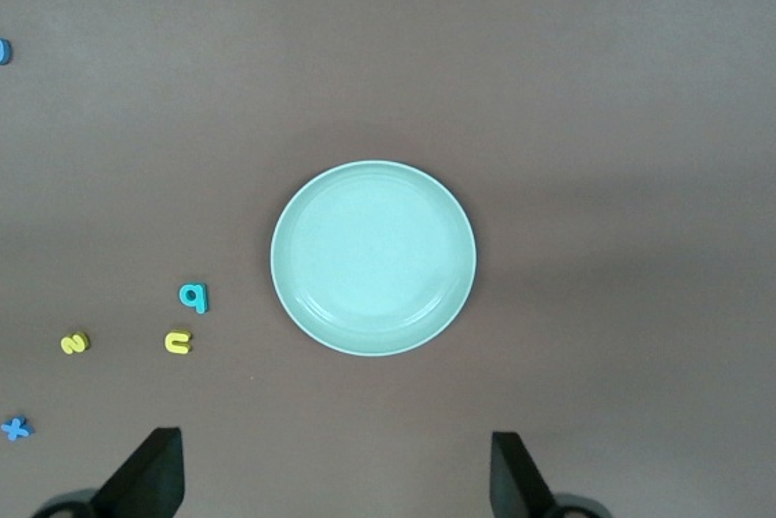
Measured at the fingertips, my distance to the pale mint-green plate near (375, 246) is thirty-seven centimetres.
